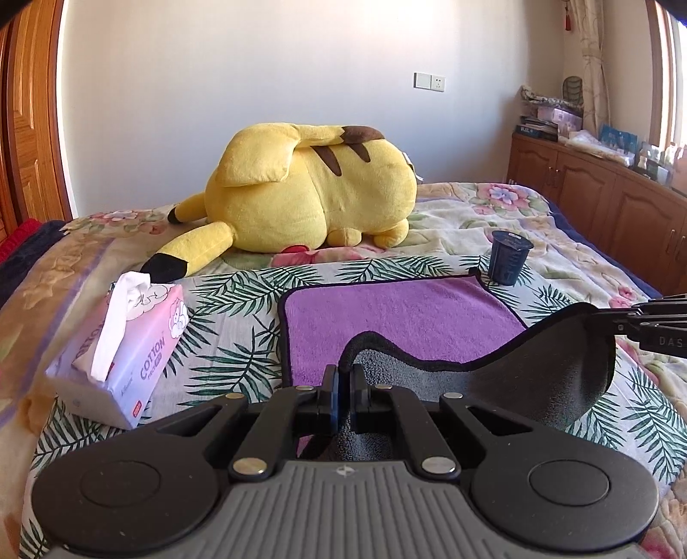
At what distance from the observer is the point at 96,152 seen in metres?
1.087

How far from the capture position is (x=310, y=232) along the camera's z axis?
0.514 m

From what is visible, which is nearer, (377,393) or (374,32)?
(377,393)

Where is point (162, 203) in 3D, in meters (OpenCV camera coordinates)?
(-0.911, -0.468, 1.340)

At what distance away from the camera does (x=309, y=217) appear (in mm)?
501

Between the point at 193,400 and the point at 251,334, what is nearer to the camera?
the point at 193,400

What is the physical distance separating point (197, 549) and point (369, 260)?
448mm

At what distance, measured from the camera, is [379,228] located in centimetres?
56.4

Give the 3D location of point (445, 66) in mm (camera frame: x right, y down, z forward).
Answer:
(497, -1167, 1248)

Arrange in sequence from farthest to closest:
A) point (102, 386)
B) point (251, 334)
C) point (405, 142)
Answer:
point (405, 142), point (251, 334), point (102, 386)

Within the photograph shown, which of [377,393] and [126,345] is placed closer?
[377,393]

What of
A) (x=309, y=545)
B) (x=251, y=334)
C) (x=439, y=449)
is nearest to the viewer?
(x=309, y=545)

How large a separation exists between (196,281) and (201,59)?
4.201ft

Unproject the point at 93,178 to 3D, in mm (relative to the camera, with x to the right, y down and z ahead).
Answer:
(-1283, -605, 1153)

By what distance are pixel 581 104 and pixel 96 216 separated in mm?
2270

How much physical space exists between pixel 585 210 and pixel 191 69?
1.895 m

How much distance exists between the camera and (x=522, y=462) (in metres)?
0.056

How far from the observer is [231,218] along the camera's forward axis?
1.510 feet

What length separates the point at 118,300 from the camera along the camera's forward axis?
8.57 inches

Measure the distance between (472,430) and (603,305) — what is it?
562mm

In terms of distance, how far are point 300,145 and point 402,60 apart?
1186mm

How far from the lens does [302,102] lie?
1251 millimetres

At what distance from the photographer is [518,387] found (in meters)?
0.198
